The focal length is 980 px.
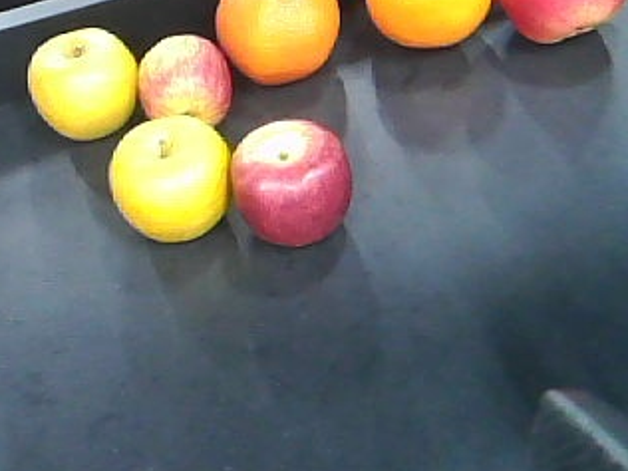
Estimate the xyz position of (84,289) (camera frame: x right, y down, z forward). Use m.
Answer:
(-0.151, 0.036, 0.639)

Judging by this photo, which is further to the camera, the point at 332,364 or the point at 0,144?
the point at 0,144

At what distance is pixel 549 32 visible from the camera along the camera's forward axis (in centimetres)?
72.8

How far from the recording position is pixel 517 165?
680 mm

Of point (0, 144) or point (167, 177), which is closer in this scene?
point (167, 177)

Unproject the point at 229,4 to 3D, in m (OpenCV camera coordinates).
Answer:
(-0.062, -0.170, 0.720)

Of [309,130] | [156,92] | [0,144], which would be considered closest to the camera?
[309,130]

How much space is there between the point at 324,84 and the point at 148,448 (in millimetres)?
326

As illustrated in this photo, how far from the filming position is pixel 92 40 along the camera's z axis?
0.708m

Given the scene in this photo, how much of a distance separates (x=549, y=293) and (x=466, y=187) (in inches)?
3.90

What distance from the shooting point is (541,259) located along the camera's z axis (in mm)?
626

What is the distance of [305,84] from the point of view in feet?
2.484

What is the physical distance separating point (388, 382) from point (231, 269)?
0.132 metres

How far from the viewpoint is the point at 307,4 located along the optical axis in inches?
27.88

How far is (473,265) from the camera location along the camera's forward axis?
24.63 inches

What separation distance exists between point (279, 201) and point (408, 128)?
0.496 feet

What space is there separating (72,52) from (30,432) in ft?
0.927

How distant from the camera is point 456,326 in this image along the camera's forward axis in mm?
596

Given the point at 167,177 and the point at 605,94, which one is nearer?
the point at 167,177

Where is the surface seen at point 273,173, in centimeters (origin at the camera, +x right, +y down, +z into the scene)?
(-2.5, -3.8, 60.6)

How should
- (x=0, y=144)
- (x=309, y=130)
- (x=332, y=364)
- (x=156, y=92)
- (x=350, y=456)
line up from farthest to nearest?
(x=0, y=144)
(x=156, y=92)
(x=309, y=130)
(x=332, y=364)
(x=350, y=456)

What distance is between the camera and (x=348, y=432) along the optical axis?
554 mm

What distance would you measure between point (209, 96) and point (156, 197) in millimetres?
109
